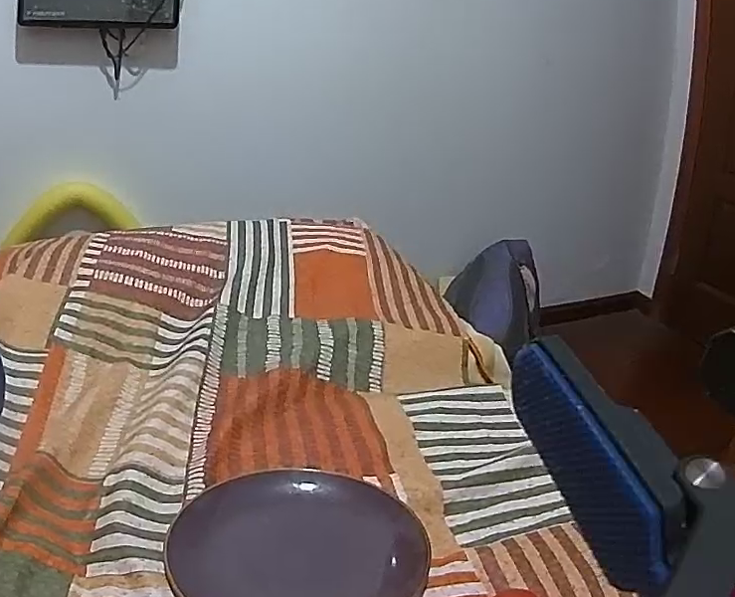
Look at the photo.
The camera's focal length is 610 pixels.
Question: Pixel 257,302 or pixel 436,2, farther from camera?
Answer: pixel 436,2

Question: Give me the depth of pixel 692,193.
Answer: 2093 mm

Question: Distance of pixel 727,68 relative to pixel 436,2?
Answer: 1163 mm

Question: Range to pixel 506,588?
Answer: 433 mm

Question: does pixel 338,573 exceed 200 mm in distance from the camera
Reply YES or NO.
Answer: YES

